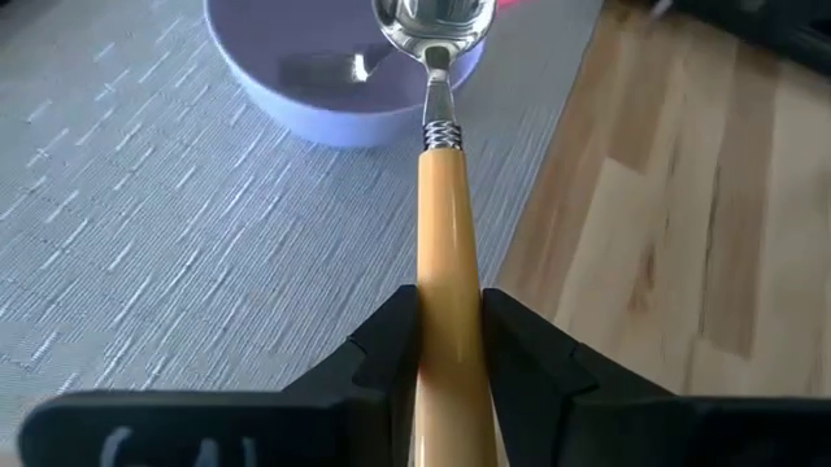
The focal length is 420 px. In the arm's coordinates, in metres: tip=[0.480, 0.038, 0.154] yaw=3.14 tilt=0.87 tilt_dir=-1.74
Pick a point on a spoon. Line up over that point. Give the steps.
Spoon: at (442, 195)
Where the gripper would land: (457, 310)
Offset right in the image: about -0.007 m
Offset up in the image: about 0.024 m
Image right, in the arm's axes = (cos(yaw), sin(yaw)) = (cos(3.14), sin(3.14)) = (-1.000, 0.002)
Image up, in the arm's axes = (-sin(yaw), cos(yaw)) = (-0.002, -1.000)
Move = offset right * image right + offset up * image up = -0.007 * (-1.000, 0.002) + 0.024 * (-0.002, -1.000) = (0.007, -0.024) m
New position = tip + move = (0.480, 0.038) + (0.007, -0.024) = (0.487, 0.014) m
Distance to move = sqrt(0.007^2 + (-0.024)^2) = 0.025 m
Lined up to begin with (within 0.02 m)? 0.025 >= 0.02, so no
